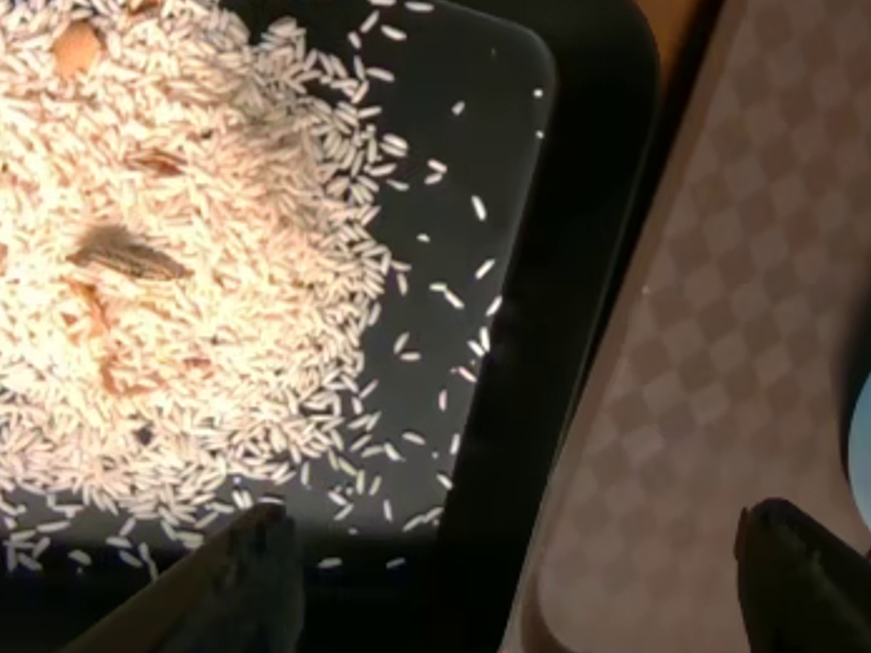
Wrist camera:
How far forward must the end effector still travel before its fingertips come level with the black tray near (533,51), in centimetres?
about 14.9 cm
